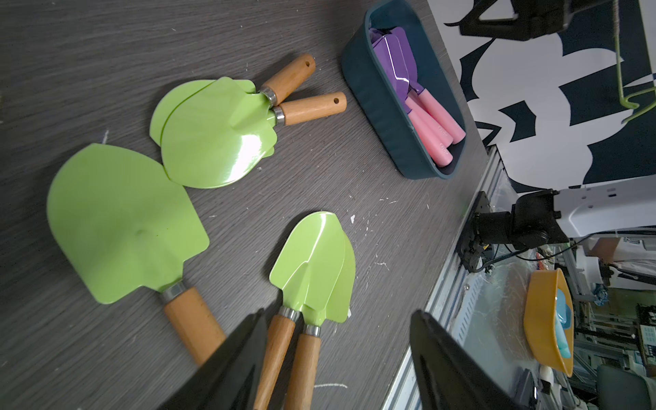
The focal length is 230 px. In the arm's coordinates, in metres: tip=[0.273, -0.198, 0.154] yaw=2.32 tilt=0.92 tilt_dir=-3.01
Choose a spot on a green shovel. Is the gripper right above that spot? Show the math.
Green shovel: pixel (126, 227)
Spot straight below the gripper: (240, 289)
Error right in the picture ~ -0.083 m
Error up in the picture ~ 0.046 m
Picture right, in the arm's axes = (cos(yaw), sin(yaw)) = (cos(2.32), sin(2.32)) = (-0.681, 0.732)
Picture up, in the arm's axes = (-sin(yaw), cos(yaw)) = (-0.732, -0.681)
Move = error right * picture right + error up * picture up = -0.083 * (-0.681, 0.732) + 0.046 * (-0.732, -0.681) = (0.023, -0.092) m
Goal = tip + move = (0.273, -0.198) + (0.023, -0.092) = (0.296, -0.290) m
Length of the move = sqrt(0.023**2 + (-0.092)**2) = 0.095 m
Lined up (within 0.02 m)? 0.095 >= 0.02, so no
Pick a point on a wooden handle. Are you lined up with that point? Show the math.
Wooden handle: pixel (192, 319)
Spot straight below the gripper: (240, 289)
Error right in the picture ~ -0.038 m
Error up in the picture ~ -0.013 m
Picture right, in the arm's axes = (cos(yaw), sin(yaw)) = (cos(2.32), sin(2.32)) = (-0.681, 0.732)
Picture up, in the arm's axes = (-sin(yaw), cos(yaw)) = (-0.732, -0.681)
Move = error right * picture right + error up * picture up = -0.038 * (-0.681, 0.732) + (-0.013) * (-0.732, -0.681) = (0.035, -0.019) m
Goal = tip + move = (0.273, -0.198) + (0.035, -0.019) = (0.308, -0.217) m
Length of the move = sqrt(0.035**2 + (-0.019)**2) = 0.040 m
Lined up (within 0.02 m)? 0.040 >= 0.02, so no
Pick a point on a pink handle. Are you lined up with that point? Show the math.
Pink handle: pixel (440, 114)
Spot straight below the gripper: (240, 289)
Error right in the picture ~ 0.272 m
Error up in the picture ~ 0.232 m
Picture right, in the arm's axes = (cos(yaw), sin(yaw)) = (cos(2.32), sin(2.32)) = (-0.681, 0.732)
Picture up, in the arm's axes = (-sin(yaw), cos(yaw)) = (-0.732, -0.681)
Move = error right * picture right + error up * picture up = 0.272 * (-0.681, 0.732) + 0.232 * (-0.732, -0.681) = (-0.355, 0.041) m
Goal = tip + move = (0.273, -0.198) + (-0.355, 0.041) = (-0.082, -0.157) m
Length of the move = sqrt((-0.355)**2 + 0.041**2) = 0.357 m
Lined up (within 0.02 m)? 0.357 >= 0.02, so no
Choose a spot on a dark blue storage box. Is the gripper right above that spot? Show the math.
Dark blue storage box: pixel (390, 14)
Spot straight below the gripper: (240, 289)
Error right in the picture ~ 0.161 m
Error up in the picture ~ 0.342 m
Picture right, in the arm's axes = (cos(yaw), sin(yaw)) = (cos(2.32), sin(2.32)) = (-0.681, 0.732)
Picture up, in the arm's axes = (-sin(yaw), cos(yaw)) = (-0.732, -0.681)
Move = error right * picture right + error up * picture up = 0.161 * (-0.681, 0.732) + 0.342 * (-0.732, -0.681) = (-0.360, -0.115) m
Goal = tip + move = (0.273, -0.198) + (-0.360, -0.115) = (-0.087, -0.313) m
Length of the move = sqrt((-0.360)**2 + (-0.115)**2) = 0.378 m
Lined up (within 0.02 m)? 0.378 >= 0.02, so no
